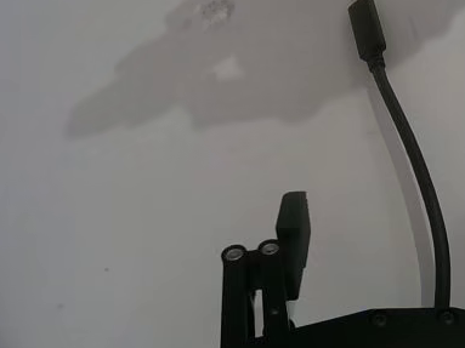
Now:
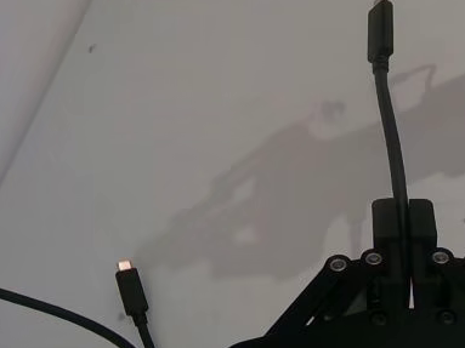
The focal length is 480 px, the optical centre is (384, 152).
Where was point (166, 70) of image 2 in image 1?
out of view
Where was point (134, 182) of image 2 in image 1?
out of view
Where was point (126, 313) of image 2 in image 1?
out of view
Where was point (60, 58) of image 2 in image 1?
out of view
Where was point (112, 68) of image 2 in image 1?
out of view
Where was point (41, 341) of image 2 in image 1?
out of view
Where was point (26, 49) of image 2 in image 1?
out of view
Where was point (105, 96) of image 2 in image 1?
out of view
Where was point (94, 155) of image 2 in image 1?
out of view
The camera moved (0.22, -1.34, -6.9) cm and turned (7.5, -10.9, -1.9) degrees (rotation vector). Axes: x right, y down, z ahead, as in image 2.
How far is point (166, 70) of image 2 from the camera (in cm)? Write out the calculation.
Match in image 1: out of view, so can't triangulate
Estimated depth ≈ 43.7 cm
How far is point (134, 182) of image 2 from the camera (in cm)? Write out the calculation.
Match in image 1: out of view, so can't triangulate
Estimated depth ≈ 37.0 cm
